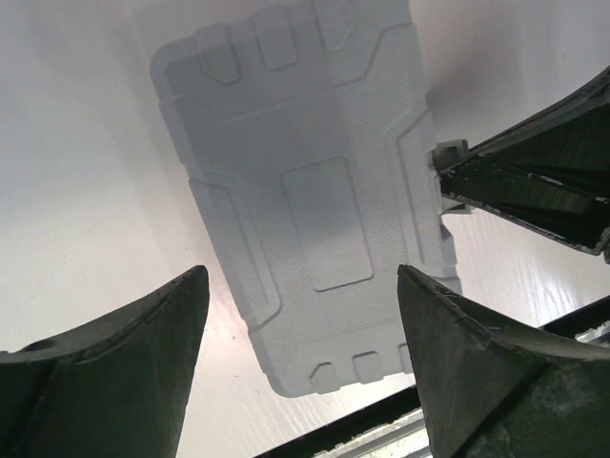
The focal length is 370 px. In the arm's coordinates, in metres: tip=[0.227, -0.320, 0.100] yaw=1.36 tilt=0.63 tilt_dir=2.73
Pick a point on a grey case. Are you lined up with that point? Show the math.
Grey case: at (297, 116)
Where the gripper would land if lowered straight down: (293, 249)
Error right in the image ~ 0.002 m
Error up in the image ~ 0.063 m
Image right, in the arm's axes = (cos(yaw), sin(yaw)) = (cos(1.36), sin(1.36)) = (0.209, 0.978)
Image up, in the arm's axes = (-sin(yaw), cos(yaw)) = (-0.978, 0.209)
Move = error right * image right + error up * image up = 0.002 * (0.209, 0.978) + 0.063 * (-0.978, 0.209) = (-0.061, 0.015) m
Target = tip + move = (0.227, -0.320) + (-0.061, 0.015) = (0.166, -0.305) m
Length of the move = sqrt((-0.061)**2 + 0.015**2) = 0.063 m
Lined up (within 0.02 m)? 0.063 >= 0.02, so no
